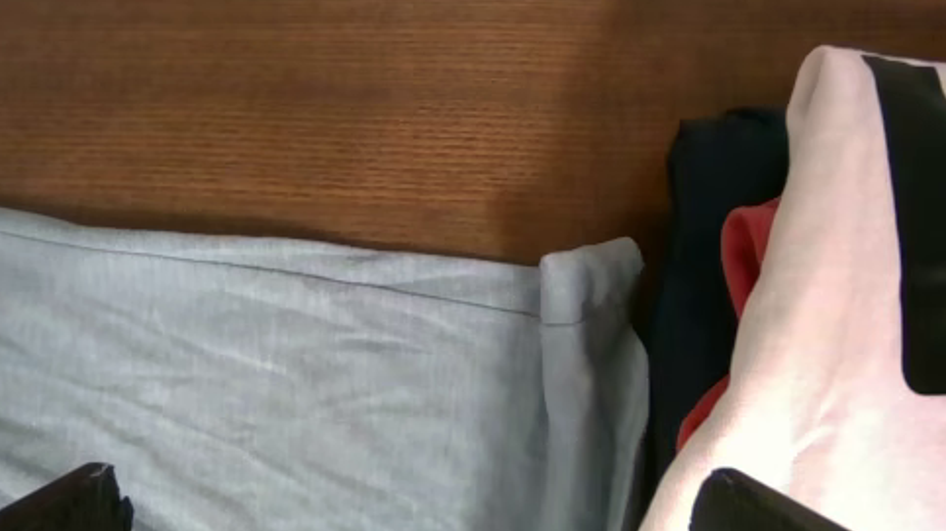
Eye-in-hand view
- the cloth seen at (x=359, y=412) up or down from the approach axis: down
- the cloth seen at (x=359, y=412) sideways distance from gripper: 1.7 cm to the left
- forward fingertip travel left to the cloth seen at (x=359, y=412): 10.1 cm
